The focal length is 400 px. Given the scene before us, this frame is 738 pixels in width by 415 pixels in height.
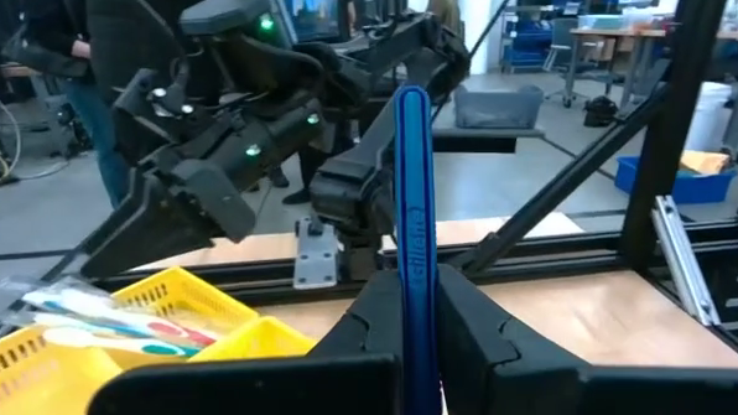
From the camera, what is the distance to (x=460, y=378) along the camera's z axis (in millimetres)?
73

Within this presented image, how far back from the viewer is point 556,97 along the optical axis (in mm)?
5000

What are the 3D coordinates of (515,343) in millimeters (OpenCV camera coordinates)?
(24, 22, 63)

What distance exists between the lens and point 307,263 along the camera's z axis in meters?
0.509

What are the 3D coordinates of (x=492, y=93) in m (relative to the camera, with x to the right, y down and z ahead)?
(0.282, -0.260, 0.907)

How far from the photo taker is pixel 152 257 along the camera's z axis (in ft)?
0.878

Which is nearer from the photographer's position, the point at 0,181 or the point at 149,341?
the point at 149,341

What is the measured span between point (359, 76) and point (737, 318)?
0.616m

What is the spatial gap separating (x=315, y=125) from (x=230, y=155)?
7.6cm

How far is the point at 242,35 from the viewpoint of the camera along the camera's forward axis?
0.912 feet

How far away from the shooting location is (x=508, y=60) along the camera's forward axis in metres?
5.241

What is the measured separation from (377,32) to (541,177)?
9.010ft

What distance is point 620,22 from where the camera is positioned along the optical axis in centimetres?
386.8

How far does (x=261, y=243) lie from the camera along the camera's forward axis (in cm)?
60.7

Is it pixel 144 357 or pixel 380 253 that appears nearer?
pixel 144 357

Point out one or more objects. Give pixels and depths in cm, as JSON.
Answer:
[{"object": "dark blue comb", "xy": [412, 249], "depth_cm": 9.4}]

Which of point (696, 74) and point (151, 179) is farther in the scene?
point (696, 74)

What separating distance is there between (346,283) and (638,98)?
1.263 feet
